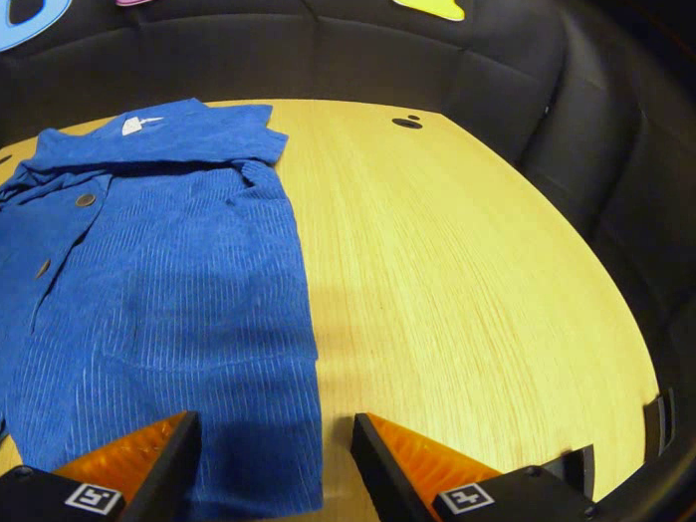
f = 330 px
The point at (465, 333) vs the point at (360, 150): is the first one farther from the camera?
no
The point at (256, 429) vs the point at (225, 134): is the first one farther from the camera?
no
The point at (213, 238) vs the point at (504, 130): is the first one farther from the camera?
no
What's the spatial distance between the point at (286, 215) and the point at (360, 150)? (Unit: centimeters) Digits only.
20.8
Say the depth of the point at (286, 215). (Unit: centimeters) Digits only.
25.0
